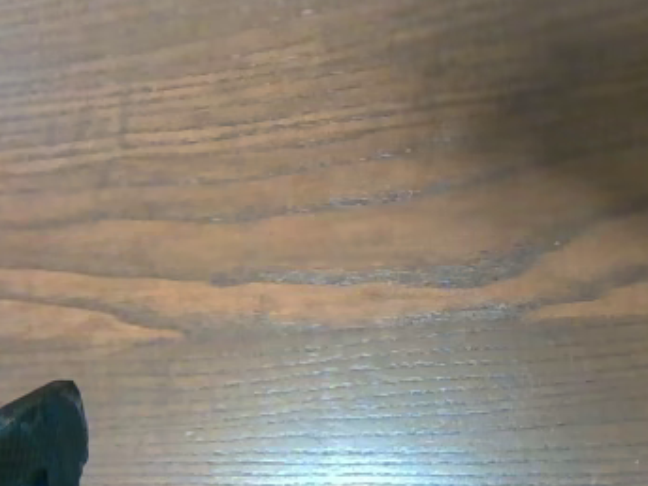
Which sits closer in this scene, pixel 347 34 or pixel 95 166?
pixel 347 34

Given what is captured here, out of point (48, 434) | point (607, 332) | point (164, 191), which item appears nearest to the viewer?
point (48, 434)

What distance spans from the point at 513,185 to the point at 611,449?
98mm

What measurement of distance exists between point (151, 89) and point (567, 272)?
0.19 metres

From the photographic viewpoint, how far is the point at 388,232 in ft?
0.78

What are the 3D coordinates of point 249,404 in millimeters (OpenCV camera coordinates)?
(-28, 63, 247)

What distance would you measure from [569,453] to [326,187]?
13.3 cm

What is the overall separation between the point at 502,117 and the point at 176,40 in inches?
5.88

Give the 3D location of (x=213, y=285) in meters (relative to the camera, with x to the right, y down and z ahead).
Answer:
(-0.044, 0.017, 0.258)

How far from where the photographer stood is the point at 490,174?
22.6cm

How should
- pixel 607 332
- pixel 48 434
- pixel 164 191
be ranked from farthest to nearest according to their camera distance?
pixel 164 191 > pixel 607 332 > pixel 48 434

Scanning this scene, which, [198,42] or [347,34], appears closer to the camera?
[347,34]

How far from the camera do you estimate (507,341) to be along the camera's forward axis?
21.8 centimetres

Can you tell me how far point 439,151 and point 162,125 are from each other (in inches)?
4.86

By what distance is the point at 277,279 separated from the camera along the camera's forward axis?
0.817 feet

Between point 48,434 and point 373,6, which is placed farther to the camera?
point 373,6

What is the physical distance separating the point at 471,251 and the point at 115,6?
7.89 inches

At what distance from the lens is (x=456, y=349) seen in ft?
0.73

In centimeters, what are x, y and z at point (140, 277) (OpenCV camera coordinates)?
(-7.7, 1.4, 26.9)

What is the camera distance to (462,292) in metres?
0.23

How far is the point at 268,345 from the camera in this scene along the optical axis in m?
0.25

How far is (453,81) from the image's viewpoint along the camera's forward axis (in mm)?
234

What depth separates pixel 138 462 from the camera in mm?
260
